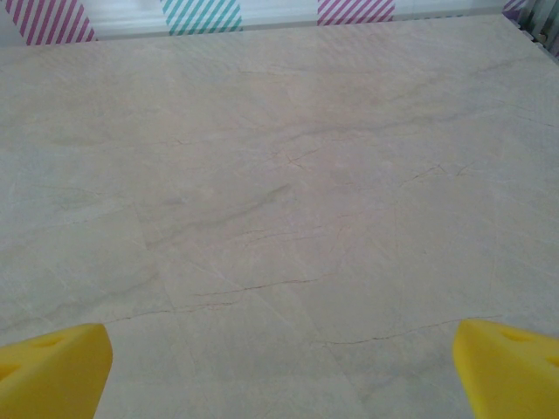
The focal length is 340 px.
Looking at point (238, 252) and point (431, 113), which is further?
point (431, 113)

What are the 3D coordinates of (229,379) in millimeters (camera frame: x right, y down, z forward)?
(-20, 75, 151)

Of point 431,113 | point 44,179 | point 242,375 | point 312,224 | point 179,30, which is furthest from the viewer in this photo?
point 179,30

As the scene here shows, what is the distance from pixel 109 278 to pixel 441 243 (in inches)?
7.28

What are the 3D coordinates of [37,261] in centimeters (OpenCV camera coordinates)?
(-13.8, 3.0, 19.8)

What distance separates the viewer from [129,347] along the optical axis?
0.16m

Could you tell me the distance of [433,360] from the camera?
0.496 ft

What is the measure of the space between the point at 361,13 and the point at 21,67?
1.235ft

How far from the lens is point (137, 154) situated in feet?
0.84

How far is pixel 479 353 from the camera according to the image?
0.269 ft

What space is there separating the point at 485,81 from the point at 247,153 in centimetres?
21.5

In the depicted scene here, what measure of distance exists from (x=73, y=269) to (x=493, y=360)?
20.1cm

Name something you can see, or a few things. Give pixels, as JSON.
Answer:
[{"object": "plaid wall", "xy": [202, 10]}]

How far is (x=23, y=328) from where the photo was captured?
0.565ft

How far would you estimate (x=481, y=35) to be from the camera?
34.4 centimetres

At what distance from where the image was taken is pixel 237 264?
0.621 ft

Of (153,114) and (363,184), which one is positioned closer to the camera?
(363,184)

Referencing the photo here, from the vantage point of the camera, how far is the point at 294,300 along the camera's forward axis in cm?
17.3
